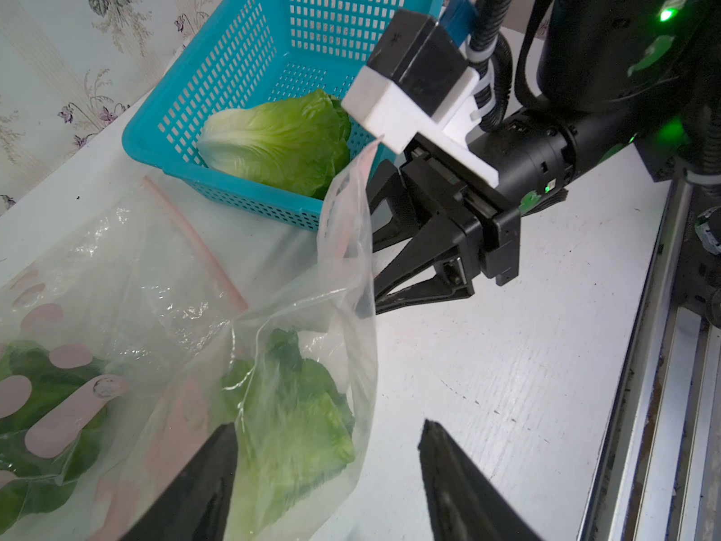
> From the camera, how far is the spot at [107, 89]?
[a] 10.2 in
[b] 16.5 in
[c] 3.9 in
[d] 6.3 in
b
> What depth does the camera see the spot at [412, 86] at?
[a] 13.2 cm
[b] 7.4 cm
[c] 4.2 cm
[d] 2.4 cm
a
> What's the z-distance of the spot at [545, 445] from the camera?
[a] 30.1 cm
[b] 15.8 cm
a
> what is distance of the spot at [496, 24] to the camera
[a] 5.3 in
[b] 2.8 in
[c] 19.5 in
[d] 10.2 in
a
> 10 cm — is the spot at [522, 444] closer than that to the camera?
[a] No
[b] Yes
a
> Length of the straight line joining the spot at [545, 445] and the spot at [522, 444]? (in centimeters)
2.2 cm
